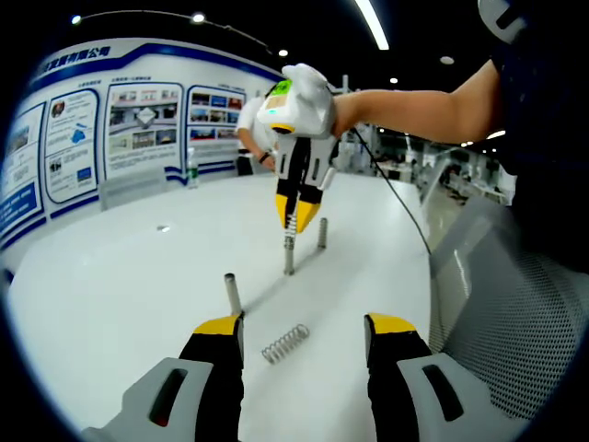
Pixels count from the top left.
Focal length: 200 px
What's the camera's distance to pixel 295,92 in inches? No need to be exact.
approx. 6 in
What distance is pixel 213,127 from the camera at in inches? No need to be exact.
approx. 82 in
Work out how far pixel 343,359 is from the camera's viewpoint. I need it in inches. No need to be exact.
approx. 6 in
Find the distance between pixel 369,213 and the camera. I need it in inches. No need to be exact.
approx. 23 in
From the camera, how far is pixel 294,75 in inches? No need to be exact.
approx. 6 in
Given pixel 452,296 and pixel 237,101, return the one farther from the camera.
pixel 237,101
